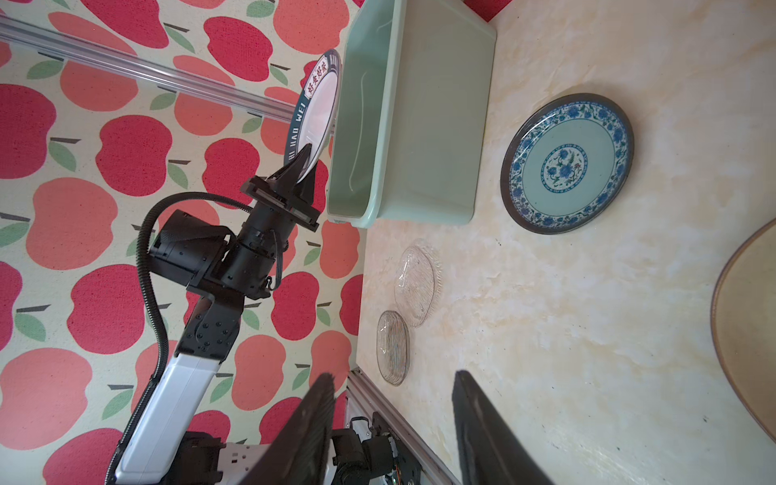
With respect to the mint plastic bin at <418, 51>, is the small blue-patterned plate at <570, 154> on the right or the left as seen in the photo? right
So the gripper opens to 200 mm. Is the small blue-patterned plate at <570, 154> narrow enough for it? Yes.
Image question: is the small blue-patterned plate at <570, 154> up or down from the mint plastic bin at <418, 51>? down
